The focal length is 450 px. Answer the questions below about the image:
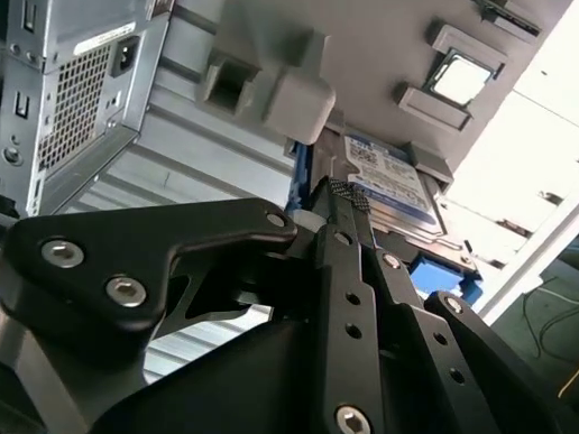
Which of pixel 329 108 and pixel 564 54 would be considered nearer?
pixel 329 108

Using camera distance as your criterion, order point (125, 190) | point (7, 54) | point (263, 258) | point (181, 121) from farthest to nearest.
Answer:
point (125, 190)
point (181, 121)
point (7, 54)
point (263, 258)

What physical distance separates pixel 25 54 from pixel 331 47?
0.207 meters

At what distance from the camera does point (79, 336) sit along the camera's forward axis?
0.225 ft

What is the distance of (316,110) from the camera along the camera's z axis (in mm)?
211

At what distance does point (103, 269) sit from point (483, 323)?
0.296ft

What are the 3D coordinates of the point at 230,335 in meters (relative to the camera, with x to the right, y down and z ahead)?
(-0.065, 0.133, 0.495)

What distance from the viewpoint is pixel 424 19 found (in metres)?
0.311

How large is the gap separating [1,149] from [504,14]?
299 mm

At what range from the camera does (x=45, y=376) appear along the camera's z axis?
6.9 cm

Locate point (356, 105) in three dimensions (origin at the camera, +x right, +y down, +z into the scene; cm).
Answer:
(5.2, -8.6, 34.6)

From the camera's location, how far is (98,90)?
292 mm

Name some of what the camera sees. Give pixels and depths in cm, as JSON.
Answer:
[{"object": "disk", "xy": [395, 188], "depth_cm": 28.3}]

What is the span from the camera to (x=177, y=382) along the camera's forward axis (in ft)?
0.215

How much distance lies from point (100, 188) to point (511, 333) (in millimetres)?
1542

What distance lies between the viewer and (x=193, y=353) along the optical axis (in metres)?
0.514

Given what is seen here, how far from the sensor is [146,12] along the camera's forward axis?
27.3cm

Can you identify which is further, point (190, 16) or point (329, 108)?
point (190, 16)
